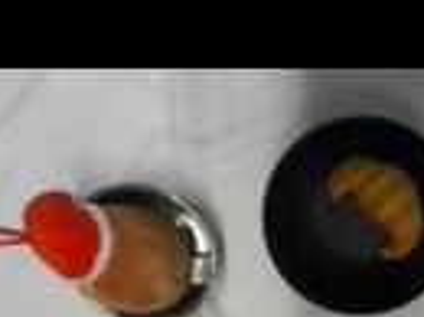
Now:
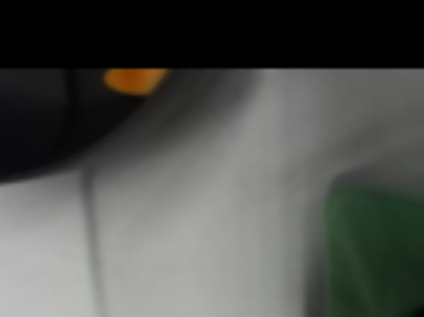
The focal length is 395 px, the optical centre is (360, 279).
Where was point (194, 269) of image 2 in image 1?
out of view
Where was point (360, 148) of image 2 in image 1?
out of view
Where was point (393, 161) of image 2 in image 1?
out of view
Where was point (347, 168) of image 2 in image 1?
out of view
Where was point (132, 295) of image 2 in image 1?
out of view
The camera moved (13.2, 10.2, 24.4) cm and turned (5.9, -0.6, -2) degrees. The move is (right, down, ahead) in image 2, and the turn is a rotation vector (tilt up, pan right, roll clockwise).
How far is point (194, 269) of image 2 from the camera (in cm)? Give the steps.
Same point in image 1: out of view, so can't triangulate
Estimated depth ≈ 19.4 cm
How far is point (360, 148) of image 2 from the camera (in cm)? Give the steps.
Same point in image 1: out of view, so can't triangulate
Estimated depth ≈ 18.7 cm
